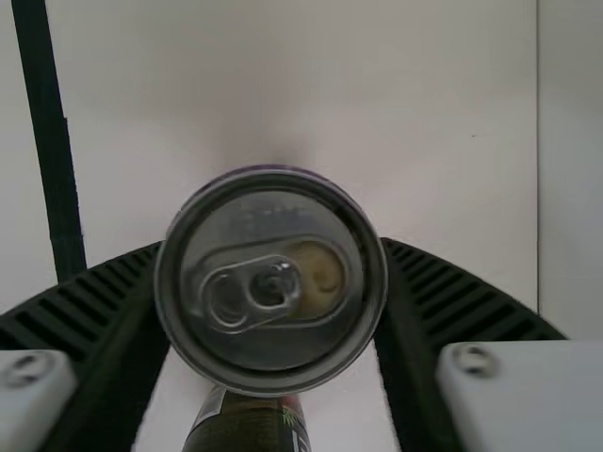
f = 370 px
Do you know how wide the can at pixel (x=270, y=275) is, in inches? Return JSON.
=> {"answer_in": 2.1}
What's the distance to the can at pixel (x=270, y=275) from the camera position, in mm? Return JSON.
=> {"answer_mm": 85}
